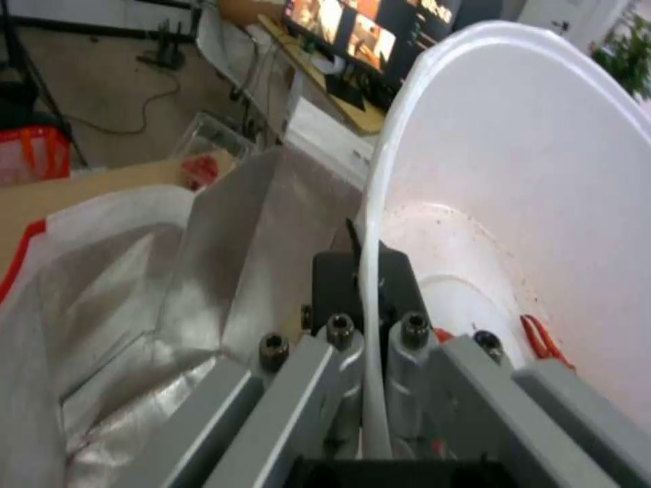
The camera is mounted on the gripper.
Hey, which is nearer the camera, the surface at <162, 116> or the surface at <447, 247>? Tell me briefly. The surface at <447, 247> is closer to the camera.
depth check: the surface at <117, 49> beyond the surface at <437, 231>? Yes.
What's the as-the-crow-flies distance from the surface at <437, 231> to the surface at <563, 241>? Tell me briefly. Roughly 0.088 m in a straight line.
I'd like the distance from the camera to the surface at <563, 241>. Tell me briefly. About 0.225 m.
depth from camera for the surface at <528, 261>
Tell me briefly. About 0.237 m from the camera.
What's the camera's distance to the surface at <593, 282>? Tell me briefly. Looks like 0.217 m.
